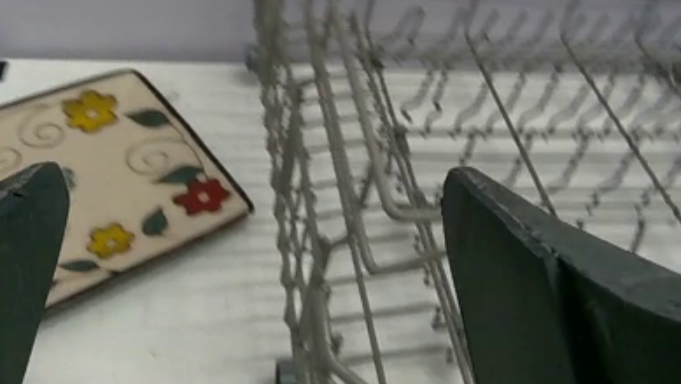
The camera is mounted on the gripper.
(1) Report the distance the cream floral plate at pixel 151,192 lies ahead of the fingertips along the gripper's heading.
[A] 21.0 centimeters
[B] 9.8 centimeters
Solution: A
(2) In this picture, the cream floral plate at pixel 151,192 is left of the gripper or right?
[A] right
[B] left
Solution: B
